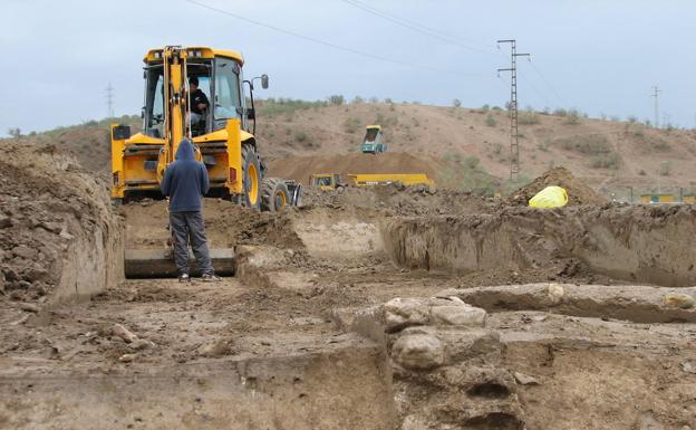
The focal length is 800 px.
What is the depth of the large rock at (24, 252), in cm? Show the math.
Endpoints: (13, 248), (35, 255)
True size ≈ 16.5 cm
Apparent size = √((35 - 13)² + (255 - 248)²) = 23 px
Distance = focal length · true size / apparent size = 800 · 16.5 / 23 = 573.9 cm
